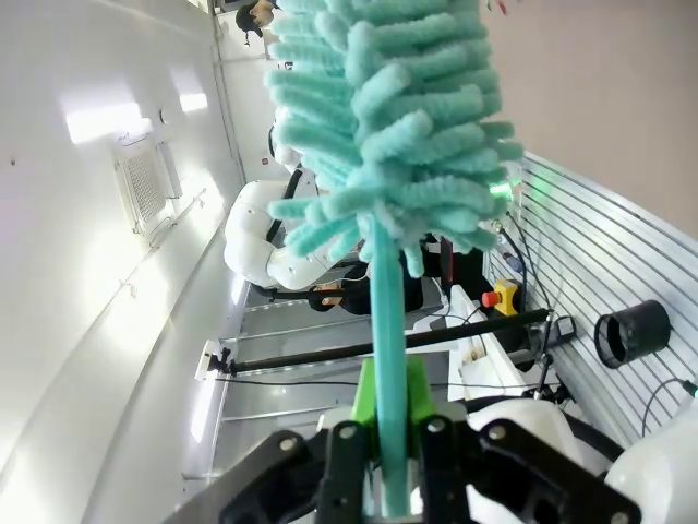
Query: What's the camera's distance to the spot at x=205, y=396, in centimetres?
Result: 319.0 centimetres.
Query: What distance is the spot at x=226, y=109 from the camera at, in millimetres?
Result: 5384 millimetres.
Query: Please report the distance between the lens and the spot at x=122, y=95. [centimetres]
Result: 250.7 centimetres.
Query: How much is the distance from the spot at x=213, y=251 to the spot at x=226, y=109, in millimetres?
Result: 2490 millimetres.
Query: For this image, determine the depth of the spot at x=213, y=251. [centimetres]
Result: 422.0 centimetres.
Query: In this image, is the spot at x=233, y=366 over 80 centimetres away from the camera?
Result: Nope.
